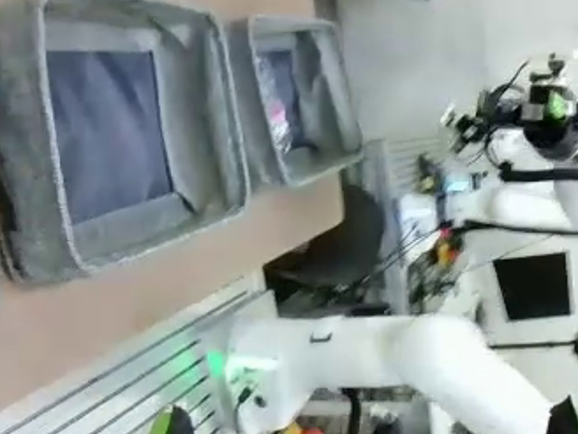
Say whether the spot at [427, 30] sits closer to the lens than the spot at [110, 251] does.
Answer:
no
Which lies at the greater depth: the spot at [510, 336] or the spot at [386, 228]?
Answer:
The spot at [510, 336] sits farther back.
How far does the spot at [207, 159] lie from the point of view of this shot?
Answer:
It's 0.70 m away.
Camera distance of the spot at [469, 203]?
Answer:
Roughly 2.10 m from the viewpoint.
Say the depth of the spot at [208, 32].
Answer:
The spot at [208, 32] sits about 0.67 m away.
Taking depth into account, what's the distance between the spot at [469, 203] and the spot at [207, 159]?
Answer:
It comes to 1.57 m.
